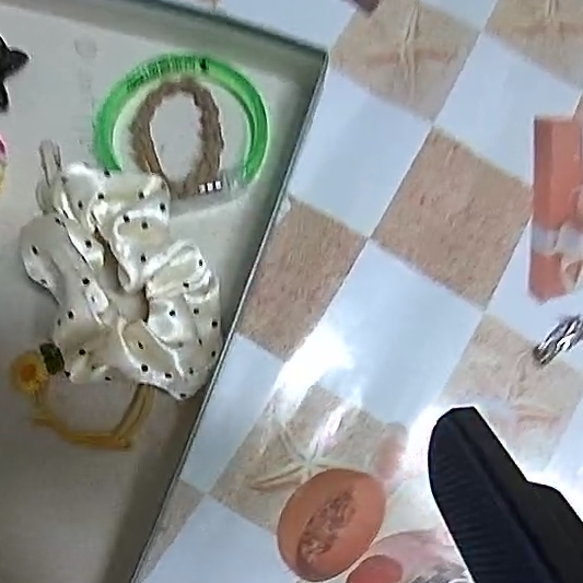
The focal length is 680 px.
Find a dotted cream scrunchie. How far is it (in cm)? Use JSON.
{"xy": [139, 294], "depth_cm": 28.0}
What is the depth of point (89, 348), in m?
0.250
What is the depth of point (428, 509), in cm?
26.7
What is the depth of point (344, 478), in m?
0.275
